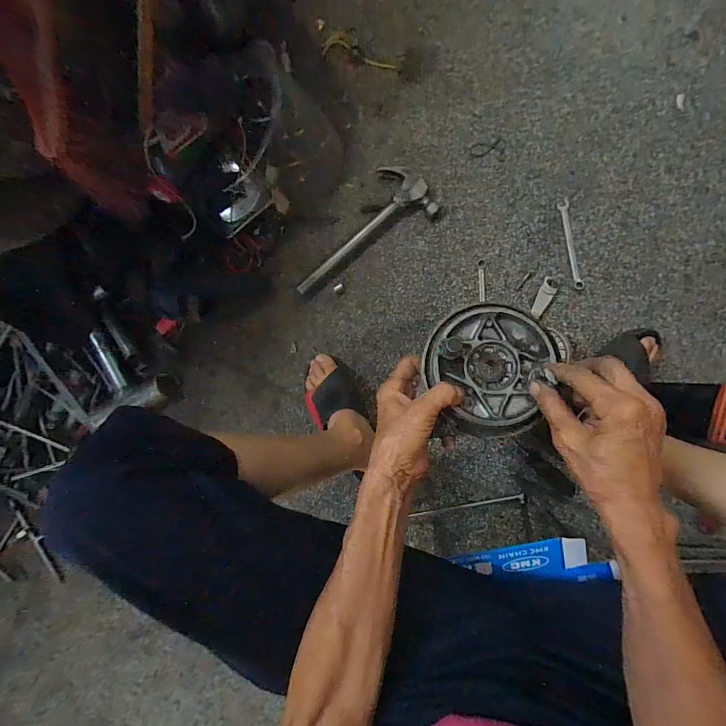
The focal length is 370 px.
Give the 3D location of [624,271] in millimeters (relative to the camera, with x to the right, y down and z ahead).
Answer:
(452, -156, 622)

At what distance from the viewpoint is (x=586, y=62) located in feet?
2.129

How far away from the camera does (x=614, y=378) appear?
0.278 metres

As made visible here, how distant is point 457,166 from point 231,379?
0.574 metres

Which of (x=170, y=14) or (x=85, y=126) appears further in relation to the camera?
(x=170, y=14)

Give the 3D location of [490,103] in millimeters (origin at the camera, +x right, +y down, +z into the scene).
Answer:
(230, -464, 665)

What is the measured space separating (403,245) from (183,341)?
0.452m

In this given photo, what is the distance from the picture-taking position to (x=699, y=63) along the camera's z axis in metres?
0.625

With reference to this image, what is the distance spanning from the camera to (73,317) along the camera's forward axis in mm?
677

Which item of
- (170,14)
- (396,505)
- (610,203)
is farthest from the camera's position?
(610,203)

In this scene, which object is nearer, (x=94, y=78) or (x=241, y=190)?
(x=94, y=78)

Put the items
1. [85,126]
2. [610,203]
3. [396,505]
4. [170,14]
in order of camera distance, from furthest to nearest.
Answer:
1. [610,203]
2. [170,14]
3. [85,126]
4. [396,505]

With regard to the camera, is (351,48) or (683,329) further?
(351,48)

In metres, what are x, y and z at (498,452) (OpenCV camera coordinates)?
(0.240, 0.159, 0.632)

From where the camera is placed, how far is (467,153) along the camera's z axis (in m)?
0.661

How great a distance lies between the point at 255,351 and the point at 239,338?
3.9 cm

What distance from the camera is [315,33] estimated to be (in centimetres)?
68.5

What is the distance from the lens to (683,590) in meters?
0.243

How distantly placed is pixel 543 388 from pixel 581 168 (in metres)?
0.534

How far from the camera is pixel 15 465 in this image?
0.803m

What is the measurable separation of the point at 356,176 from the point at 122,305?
1.604 feet

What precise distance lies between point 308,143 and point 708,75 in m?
0.697

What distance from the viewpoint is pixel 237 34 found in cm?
63.1
